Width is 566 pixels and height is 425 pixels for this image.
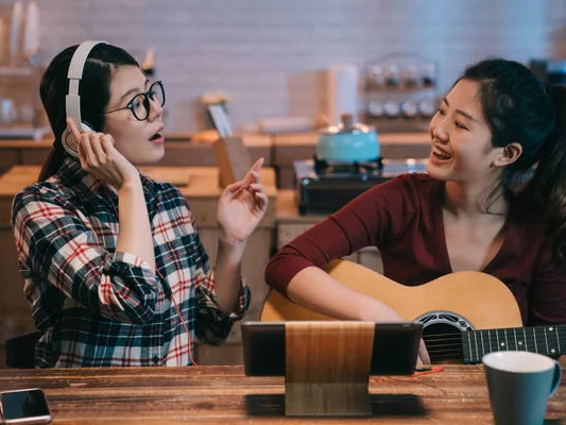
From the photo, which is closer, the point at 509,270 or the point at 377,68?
the point at 509,270

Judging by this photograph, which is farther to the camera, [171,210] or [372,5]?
[372,5]

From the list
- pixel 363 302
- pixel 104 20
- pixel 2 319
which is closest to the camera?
pixel 363 302

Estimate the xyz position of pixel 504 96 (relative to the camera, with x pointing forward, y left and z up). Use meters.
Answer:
(2.01, -0.51, 0.27)

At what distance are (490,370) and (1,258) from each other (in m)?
2.46

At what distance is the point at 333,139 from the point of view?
3348 mm

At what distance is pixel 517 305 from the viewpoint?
195 centimetres

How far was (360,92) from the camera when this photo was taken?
17.9ft

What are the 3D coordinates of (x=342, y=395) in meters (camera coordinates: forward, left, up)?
(1.43, -0.10, -0.30)

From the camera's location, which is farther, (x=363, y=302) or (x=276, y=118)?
(x=276, y=118)

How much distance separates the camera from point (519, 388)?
128 centimetres

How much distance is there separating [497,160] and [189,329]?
83 centimetres

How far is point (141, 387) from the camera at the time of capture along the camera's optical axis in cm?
152

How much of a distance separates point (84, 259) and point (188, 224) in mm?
390

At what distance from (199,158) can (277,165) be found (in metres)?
0.43

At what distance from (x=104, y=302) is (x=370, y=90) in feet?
12.8

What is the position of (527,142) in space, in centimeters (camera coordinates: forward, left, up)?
(207, -58, 17)

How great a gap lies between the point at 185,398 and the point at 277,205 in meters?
2.16

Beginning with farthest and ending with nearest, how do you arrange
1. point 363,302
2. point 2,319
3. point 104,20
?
1. point 104,20
2. point 2,319
3. point 363,302

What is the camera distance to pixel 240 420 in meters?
1.39

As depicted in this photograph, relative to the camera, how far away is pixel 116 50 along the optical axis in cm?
192

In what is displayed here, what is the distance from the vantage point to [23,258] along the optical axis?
1811mm

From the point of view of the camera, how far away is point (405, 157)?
180 inches
